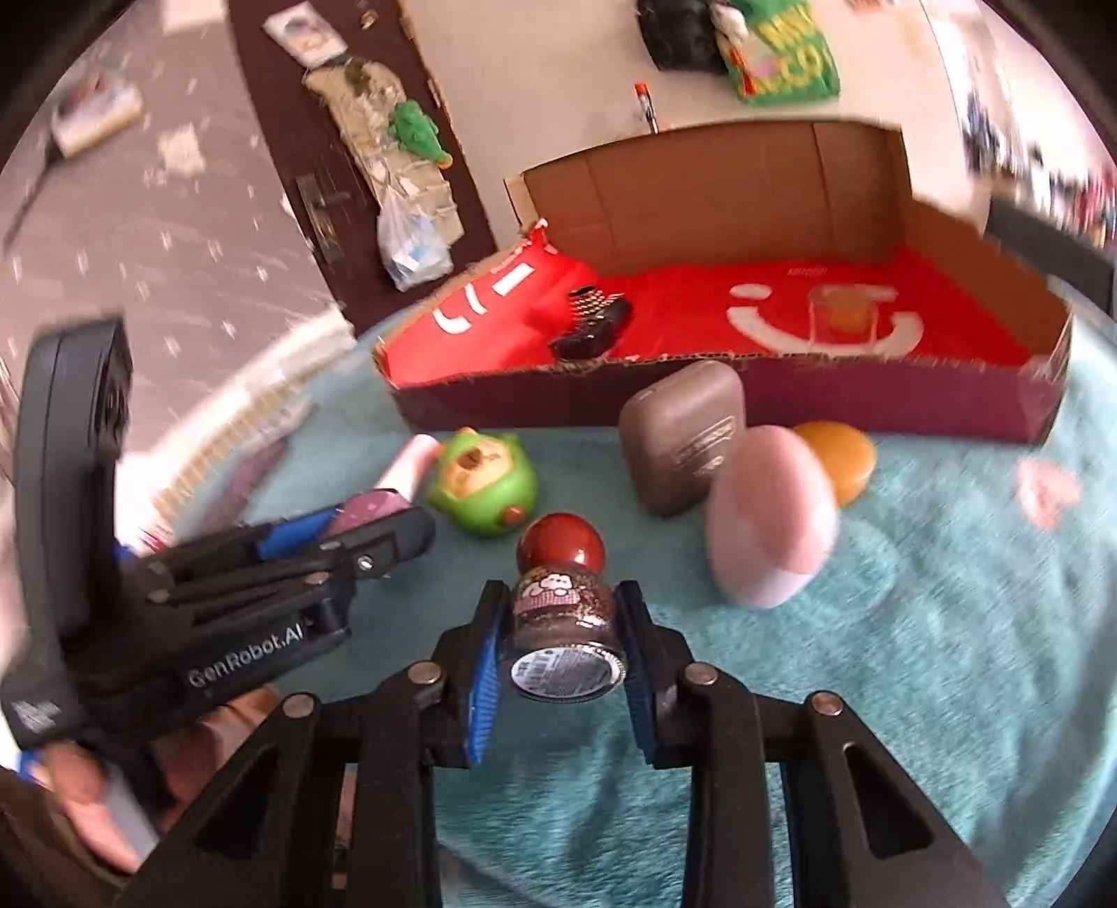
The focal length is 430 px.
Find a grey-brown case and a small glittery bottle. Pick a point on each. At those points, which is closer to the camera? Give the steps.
Grey-brown case: at (681, 441), depth: about 13.1 cm
Small glittery bottle: at (559, 601), depth: about 9.8 cm
Depths: 9.8 < 13.1
Closer: small glittery bottle
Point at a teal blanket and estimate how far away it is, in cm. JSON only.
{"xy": [908, 664], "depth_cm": 8.1}
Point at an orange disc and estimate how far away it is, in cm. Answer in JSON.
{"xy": [838, 458], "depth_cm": 12.3}
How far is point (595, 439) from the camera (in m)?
0.20
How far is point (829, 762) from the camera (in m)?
0.05
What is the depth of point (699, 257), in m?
0.34
